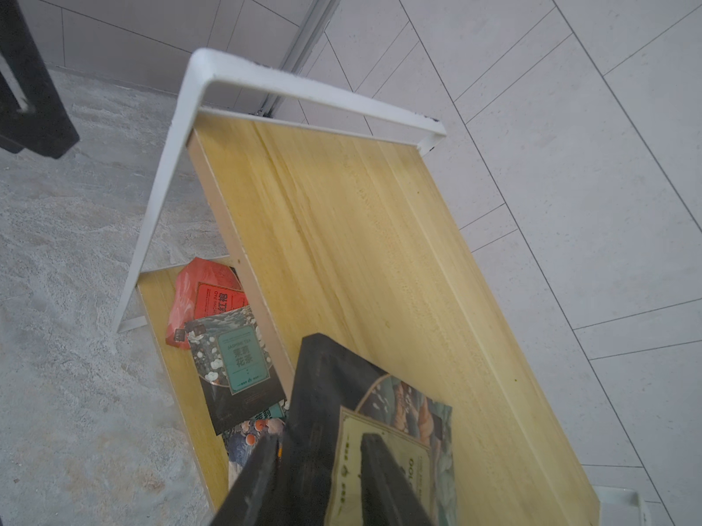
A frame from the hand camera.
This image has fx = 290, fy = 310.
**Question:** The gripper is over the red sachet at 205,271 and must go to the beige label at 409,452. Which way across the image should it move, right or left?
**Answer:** right

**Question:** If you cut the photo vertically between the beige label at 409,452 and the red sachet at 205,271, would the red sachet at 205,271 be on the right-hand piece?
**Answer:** no

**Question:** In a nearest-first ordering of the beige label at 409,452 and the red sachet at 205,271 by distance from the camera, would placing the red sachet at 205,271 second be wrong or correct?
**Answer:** correct

